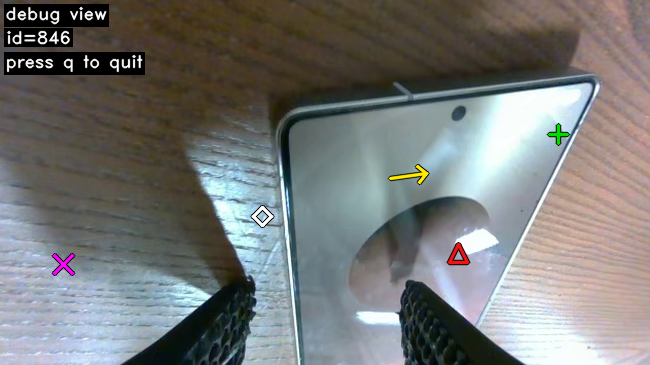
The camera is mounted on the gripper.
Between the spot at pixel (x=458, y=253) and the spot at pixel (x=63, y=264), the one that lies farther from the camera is the spot at pixel (x=458, y=253).
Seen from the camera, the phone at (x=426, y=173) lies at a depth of 0.080 m.
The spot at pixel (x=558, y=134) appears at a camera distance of 0.084 m.
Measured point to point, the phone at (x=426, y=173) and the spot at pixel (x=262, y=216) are 0.041 m apart.
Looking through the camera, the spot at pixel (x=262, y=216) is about 0.084 m away.
